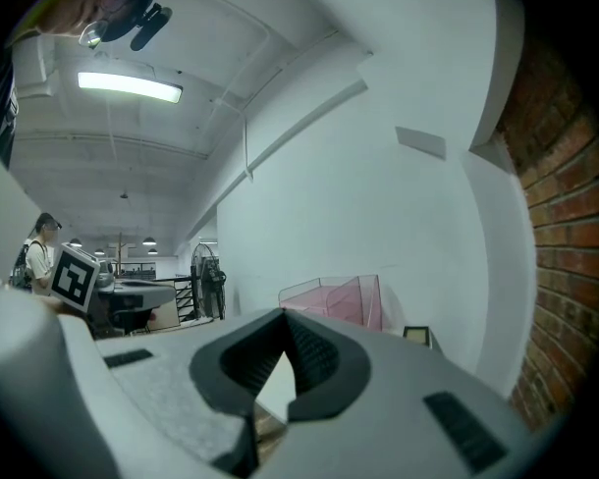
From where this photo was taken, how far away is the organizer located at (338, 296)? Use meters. Roughly 0.484 m.
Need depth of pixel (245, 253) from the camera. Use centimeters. That's 141.4 cm.
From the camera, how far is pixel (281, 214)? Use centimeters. Roughly 108.4 cm.
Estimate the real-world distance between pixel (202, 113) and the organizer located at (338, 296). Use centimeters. That's roughly 257.3 cm.
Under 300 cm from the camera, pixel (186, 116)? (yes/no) yes
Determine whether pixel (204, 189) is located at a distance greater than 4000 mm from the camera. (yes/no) no
